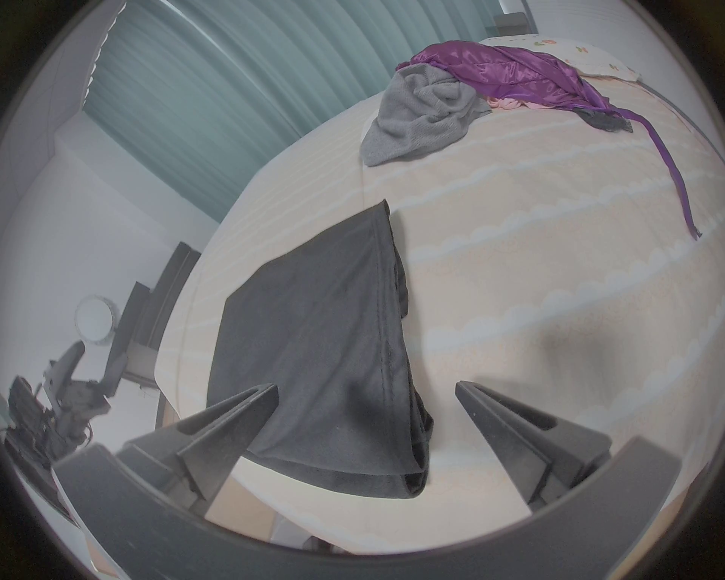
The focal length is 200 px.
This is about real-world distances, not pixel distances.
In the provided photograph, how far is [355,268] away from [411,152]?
20.4cm

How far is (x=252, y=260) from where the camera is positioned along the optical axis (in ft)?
1.202

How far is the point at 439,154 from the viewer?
22.5cm

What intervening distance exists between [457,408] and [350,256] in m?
0.147

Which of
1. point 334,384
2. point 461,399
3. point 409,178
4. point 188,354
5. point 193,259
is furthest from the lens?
point 193,259

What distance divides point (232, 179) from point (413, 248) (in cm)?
222.9

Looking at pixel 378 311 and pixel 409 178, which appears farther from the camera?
pixel 409 178

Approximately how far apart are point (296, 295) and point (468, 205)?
0.642 feet

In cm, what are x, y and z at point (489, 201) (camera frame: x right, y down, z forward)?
(12.1, -8.5, 15.6)

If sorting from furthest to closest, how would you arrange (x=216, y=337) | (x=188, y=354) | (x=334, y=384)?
(x=188, y=354) → (x=216, y=337) → (x=334, y=384)

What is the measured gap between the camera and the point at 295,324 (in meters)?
0.180

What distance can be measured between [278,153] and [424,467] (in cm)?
195.8

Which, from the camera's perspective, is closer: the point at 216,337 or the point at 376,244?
the point at 376,244

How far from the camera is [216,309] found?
1.206ft

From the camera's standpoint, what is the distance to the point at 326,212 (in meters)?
0.293

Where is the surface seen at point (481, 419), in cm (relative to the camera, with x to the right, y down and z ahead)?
(5.1, 5.5, 6.6)

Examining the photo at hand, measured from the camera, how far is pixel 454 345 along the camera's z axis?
12.3 centimetres

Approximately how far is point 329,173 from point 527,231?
386mm

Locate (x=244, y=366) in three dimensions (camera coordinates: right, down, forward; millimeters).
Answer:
(-132, 85, 191)

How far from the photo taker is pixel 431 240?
0.561ft

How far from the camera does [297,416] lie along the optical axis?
0.419 ft

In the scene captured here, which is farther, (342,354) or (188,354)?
(188,354)

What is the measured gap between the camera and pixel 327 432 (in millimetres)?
113
